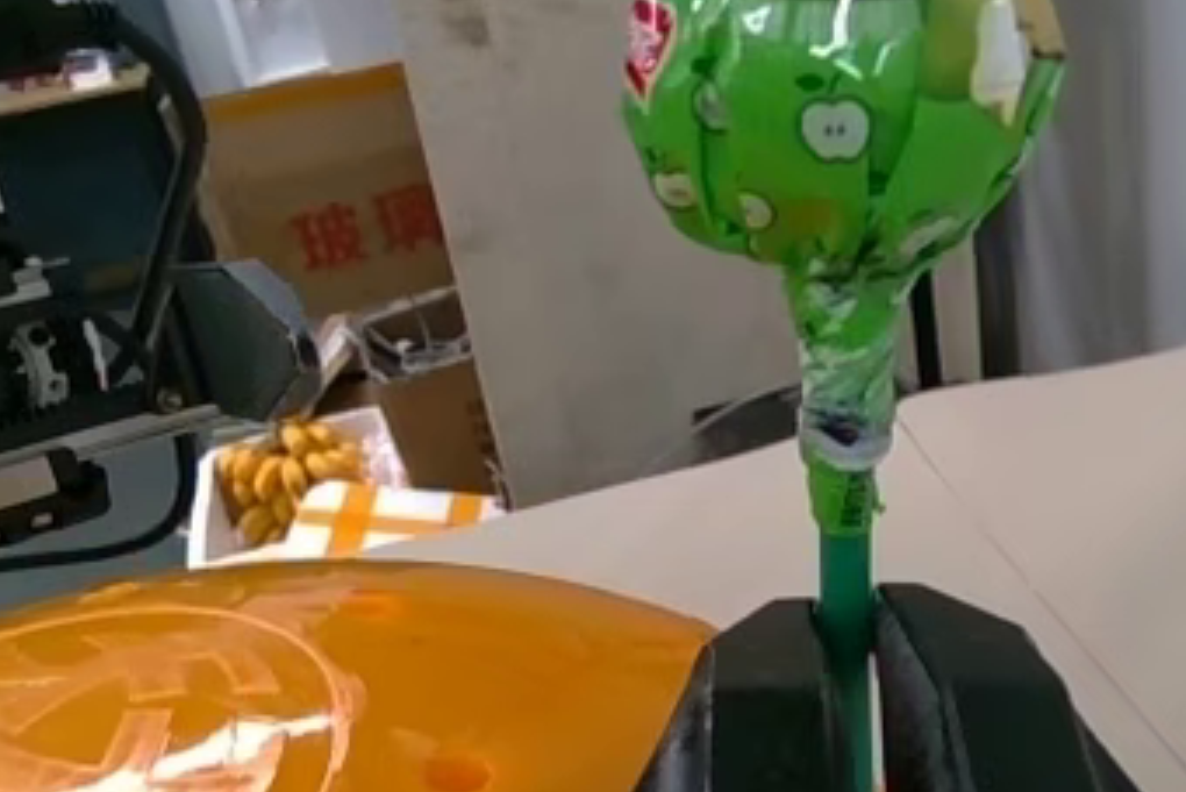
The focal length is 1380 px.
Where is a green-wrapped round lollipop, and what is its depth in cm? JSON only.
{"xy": [845, 85], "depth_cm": 9.1}
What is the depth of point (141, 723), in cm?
12.3
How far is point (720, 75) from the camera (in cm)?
9.4
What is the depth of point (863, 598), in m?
0.098
